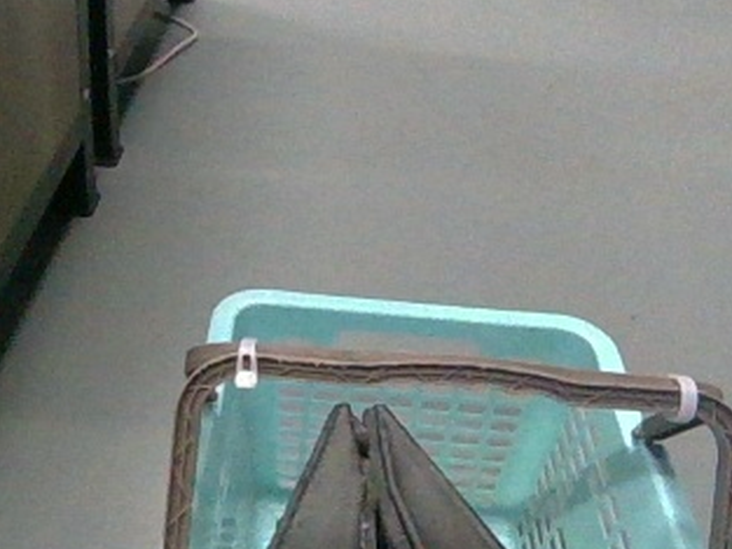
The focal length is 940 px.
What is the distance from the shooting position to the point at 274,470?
75.4cm

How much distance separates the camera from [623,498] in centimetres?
61.0

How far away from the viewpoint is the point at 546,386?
1.543 feet

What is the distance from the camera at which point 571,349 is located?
2.365 ft

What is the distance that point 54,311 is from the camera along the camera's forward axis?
94.3 cm

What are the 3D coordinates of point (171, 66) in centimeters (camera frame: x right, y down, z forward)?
(-30.9, -33.1, 145.7)

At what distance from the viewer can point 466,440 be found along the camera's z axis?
75.7 cm

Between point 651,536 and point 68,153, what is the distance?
714 millimetres

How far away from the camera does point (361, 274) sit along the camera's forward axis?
105.4 cm

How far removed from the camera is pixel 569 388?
0.471 meters

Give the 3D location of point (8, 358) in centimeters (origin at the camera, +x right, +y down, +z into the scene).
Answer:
(-34.9, 8.2, 88.0)

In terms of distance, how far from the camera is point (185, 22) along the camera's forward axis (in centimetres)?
161.1

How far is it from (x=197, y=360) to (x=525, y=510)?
40.5 cm

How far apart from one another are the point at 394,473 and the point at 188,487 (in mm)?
402

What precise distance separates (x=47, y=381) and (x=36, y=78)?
29.1cm

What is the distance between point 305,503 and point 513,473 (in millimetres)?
718

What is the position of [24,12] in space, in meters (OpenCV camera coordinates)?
(-0.306, -0.236, 0.805)
